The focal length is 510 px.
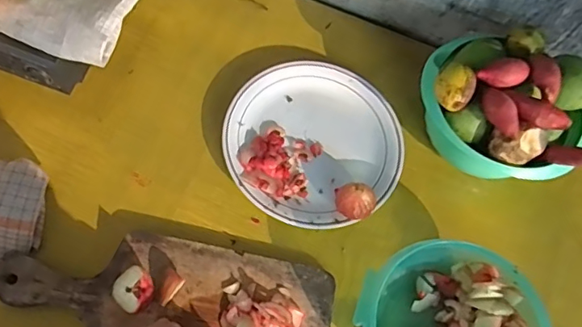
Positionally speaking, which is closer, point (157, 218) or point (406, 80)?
point (157, 218)

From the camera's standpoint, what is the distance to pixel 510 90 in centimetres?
60.6

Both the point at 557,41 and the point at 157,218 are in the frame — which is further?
the point at 557,41

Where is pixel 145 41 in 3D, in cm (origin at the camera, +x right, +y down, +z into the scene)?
(-19.9, -16.5, 68.4)

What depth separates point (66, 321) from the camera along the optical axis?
550 mm

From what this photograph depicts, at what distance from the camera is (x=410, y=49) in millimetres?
765

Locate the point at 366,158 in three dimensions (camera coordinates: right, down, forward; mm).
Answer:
(92, -5, 657)

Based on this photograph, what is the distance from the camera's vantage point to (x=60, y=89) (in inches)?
23.74

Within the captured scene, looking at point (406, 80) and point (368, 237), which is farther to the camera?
point (406, 80)

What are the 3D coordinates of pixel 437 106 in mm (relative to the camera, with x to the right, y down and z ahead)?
(168, -65, 624)

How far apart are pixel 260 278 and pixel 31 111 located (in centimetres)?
36.0

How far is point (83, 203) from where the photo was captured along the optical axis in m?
0.593

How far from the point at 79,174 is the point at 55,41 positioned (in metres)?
0.160

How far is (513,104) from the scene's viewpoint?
0.588m

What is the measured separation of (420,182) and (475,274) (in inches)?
5.59

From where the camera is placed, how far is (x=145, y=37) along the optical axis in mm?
687

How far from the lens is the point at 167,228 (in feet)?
1.940

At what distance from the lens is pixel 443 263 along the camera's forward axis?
613 millimetres

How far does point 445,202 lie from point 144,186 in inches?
15.22

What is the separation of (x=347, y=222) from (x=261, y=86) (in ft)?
0.680

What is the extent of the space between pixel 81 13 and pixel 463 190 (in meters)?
0.521
